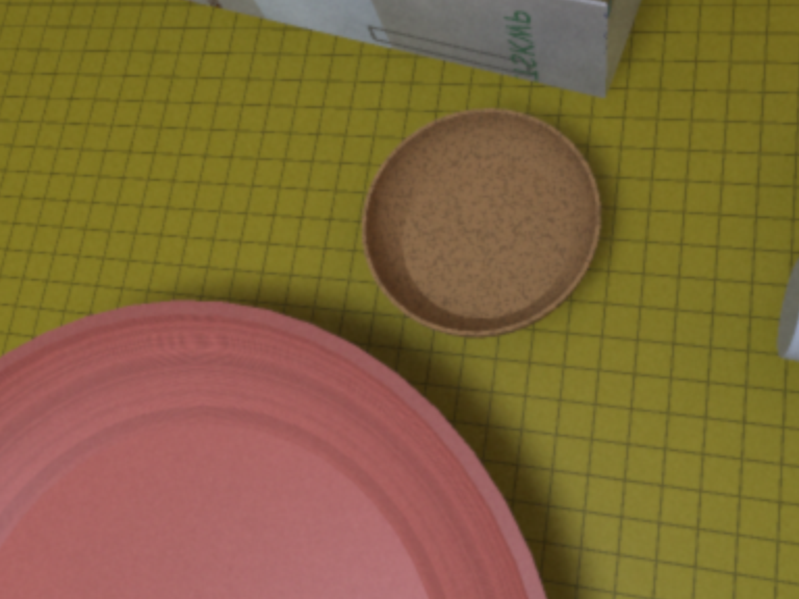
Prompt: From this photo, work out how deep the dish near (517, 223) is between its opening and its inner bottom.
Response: 0.018 m

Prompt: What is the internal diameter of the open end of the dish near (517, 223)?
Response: 0.076 m

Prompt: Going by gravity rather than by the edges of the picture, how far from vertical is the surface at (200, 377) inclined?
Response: 56 deg

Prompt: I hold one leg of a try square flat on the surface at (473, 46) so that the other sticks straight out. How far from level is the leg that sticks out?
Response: 0 deg

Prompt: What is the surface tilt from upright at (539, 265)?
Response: 90 deg

